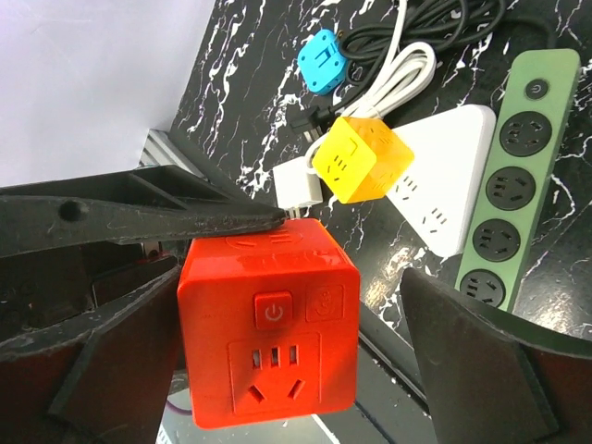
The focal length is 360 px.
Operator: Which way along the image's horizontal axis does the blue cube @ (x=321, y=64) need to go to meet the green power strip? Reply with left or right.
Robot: Right.
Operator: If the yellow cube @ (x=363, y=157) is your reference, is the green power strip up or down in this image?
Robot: Up.
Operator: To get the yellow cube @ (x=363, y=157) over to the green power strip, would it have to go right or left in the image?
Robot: Right.
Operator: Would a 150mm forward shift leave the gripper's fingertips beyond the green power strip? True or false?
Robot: False.
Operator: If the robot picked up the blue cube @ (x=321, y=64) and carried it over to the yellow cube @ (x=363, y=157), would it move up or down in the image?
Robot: Down.
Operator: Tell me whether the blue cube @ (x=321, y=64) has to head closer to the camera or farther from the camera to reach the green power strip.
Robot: Closer.
